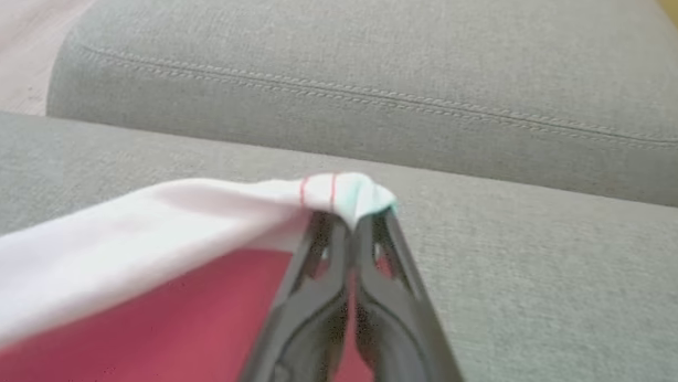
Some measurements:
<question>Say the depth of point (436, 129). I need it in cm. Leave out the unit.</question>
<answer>39.0</answer>
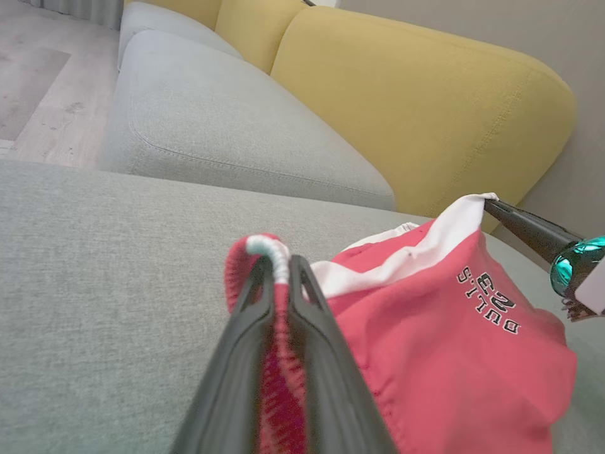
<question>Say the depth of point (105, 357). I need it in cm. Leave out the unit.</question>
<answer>12.1</answer>
